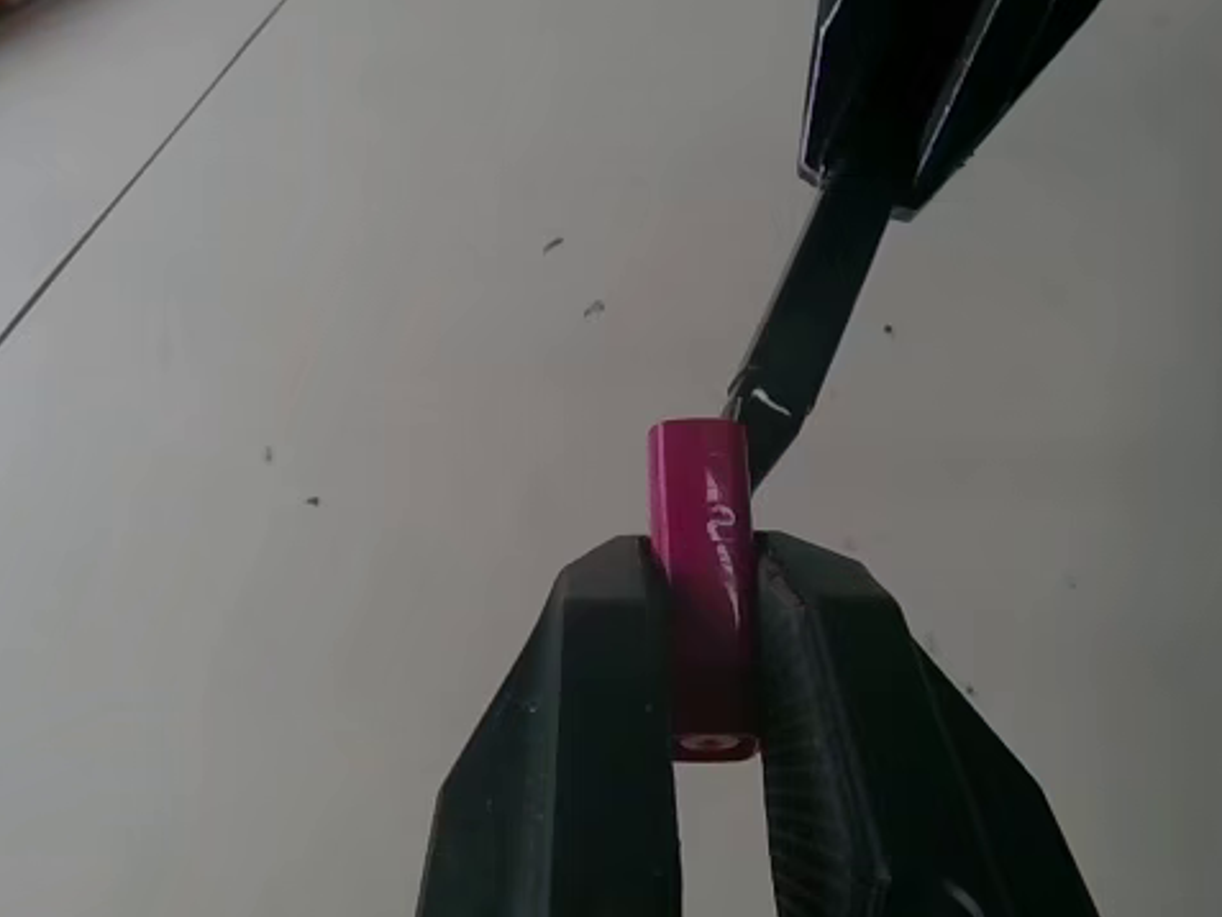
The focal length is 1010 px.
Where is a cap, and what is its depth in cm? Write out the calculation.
Pixel: (698, 575)
Edge pixels: (693, 418), (716, 758)
Apparent span = sqrt((716 - 693)^2 + (758 - 418)^2) = 341 px
Physical span ≈ 3.3 cm
Distance = focal length * physical span / apparent span = 1010 * 3.3 / 341 = 9.8 cm
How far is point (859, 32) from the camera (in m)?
0.116
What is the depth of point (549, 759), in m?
0.067
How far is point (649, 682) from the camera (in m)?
0.072
